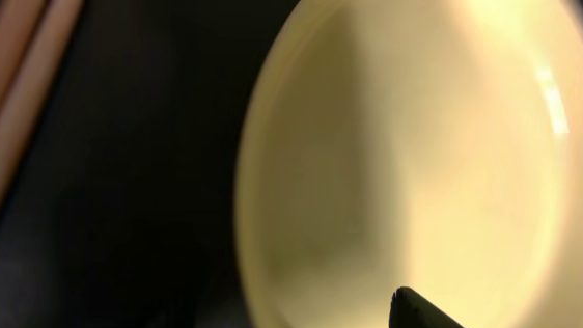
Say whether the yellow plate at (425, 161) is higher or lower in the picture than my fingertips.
higher
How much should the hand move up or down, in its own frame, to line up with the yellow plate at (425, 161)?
up by 2.2 centimetres
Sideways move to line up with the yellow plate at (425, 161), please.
right by 5.6 centimetres
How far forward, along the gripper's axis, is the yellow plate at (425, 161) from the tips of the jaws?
5.5 centimetres
